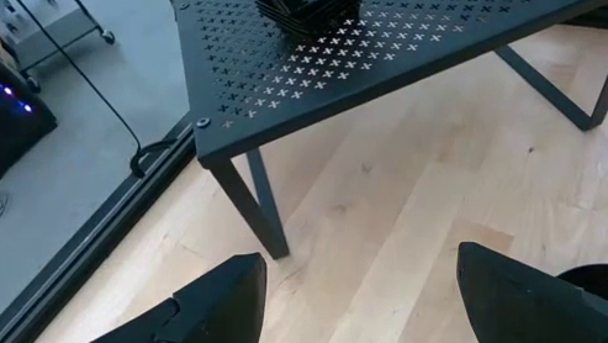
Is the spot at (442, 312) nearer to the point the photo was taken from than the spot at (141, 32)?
yes
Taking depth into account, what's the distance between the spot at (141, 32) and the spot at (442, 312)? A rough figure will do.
2764 millimetres
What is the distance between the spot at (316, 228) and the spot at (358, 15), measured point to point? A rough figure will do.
190 millimetres
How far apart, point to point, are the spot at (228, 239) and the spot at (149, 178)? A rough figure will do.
131 millimetres
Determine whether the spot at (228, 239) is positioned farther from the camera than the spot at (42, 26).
no
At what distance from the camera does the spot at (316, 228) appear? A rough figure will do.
377 millimetres
